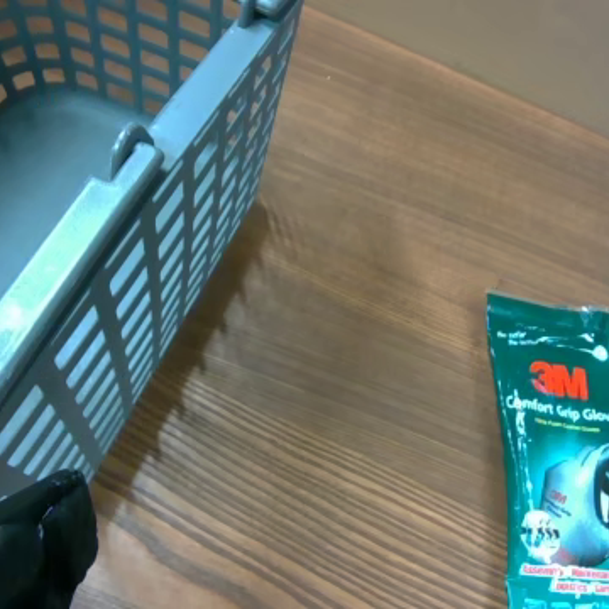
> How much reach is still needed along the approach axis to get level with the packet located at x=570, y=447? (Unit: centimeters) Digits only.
28.4
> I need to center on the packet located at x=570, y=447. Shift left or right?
right
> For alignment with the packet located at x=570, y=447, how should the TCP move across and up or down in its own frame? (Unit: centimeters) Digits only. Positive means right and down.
17.3, 23.2
